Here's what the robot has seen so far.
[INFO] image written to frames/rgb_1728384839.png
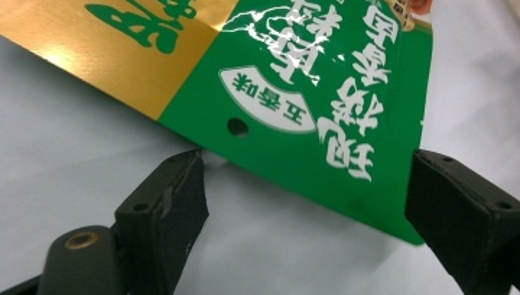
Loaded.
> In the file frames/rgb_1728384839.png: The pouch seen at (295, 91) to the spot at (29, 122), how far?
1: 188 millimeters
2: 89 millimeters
2: 89 millimeters
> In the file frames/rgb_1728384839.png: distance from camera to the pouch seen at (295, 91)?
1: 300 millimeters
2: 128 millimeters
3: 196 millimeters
2: 128 millimeters
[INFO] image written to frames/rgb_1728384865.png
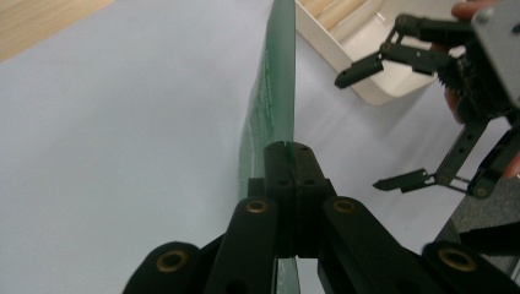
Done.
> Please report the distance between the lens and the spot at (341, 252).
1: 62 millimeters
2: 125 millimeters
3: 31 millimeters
1: 62 millimeters
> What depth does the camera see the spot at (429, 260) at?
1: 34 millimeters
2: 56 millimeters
2: 56 millimeters
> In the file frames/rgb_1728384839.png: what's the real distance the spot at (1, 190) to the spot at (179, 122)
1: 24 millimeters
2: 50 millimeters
2: 50 millimeters
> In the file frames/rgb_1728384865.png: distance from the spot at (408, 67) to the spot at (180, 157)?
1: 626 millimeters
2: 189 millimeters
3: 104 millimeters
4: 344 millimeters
4: 344 millimeters
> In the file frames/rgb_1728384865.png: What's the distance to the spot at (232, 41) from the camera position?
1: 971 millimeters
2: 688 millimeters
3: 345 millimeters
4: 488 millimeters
3: 345 millimeters
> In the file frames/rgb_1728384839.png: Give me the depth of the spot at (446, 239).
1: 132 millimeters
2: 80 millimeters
2: 80 millimeters
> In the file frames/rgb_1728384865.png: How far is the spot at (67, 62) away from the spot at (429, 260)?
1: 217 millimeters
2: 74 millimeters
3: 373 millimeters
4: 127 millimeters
3: 373 millimeters
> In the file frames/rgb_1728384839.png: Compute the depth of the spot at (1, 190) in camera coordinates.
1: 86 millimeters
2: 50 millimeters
1: 86 millimeters
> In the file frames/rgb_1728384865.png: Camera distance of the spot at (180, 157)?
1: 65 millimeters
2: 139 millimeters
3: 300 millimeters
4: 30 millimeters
3: 300 millimeters
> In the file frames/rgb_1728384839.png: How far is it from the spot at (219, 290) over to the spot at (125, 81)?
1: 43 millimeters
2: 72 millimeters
2: 72 millimeters
